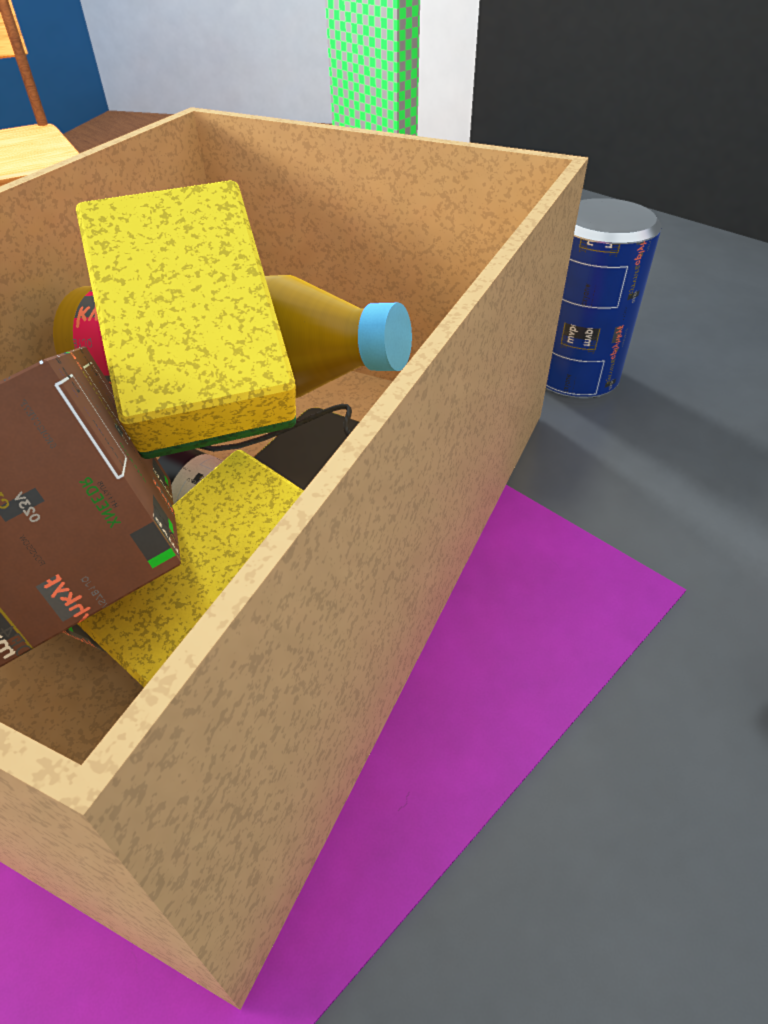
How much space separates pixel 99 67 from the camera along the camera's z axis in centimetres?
359.3

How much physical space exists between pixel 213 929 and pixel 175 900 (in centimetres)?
3.8

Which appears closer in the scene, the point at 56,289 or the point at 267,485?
the point at 267,485

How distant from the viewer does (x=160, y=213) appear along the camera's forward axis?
10.43 inches

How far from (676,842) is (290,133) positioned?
433 mm

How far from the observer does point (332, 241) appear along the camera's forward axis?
17.88 inches

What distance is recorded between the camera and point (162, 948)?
0.213m

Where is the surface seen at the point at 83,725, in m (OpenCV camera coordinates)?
(-0.138, 0.098, 0.311)

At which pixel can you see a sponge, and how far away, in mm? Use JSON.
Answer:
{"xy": [186, 318], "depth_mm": 252}

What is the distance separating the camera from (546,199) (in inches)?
12.58

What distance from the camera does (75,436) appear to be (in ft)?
0.643

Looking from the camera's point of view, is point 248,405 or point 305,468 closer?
point 248,405

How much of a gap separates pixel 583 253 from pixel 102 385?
0.992ft

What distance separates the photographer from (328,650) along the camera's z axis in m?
0.210

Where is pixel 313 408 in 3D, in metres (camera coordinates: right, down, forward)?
(-0.049, -0.072, 0.472)

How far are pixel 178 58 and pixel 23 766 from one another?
421.7 centimetres

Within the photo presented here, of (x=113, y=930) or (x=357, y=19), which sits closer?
(x=113, y=930)

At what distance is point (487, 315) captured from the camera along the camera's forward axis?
267mm
